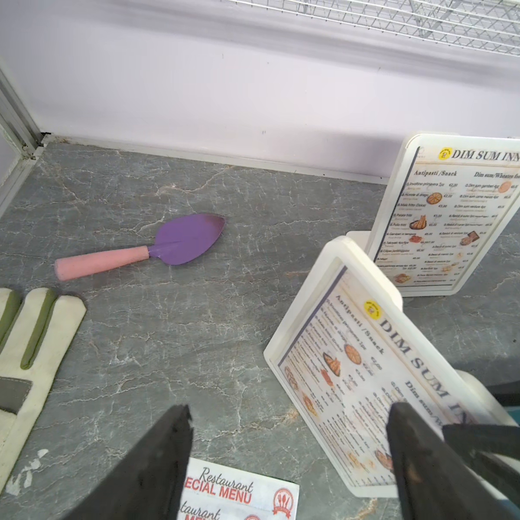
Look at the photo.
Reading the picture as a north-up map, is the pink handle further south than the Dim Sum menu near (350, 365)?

no

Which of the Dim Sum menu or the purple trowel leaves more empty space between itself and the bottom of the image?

the purple trowel

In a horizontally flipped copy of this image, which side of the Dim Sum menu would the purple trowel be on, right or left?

right

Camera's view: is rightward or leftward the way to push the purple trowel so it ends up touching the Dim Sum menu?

rightward

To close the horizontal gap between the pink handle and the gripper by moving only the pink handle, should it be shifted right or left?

right

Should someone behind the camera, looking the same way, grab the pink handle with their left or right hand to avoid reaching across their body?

left

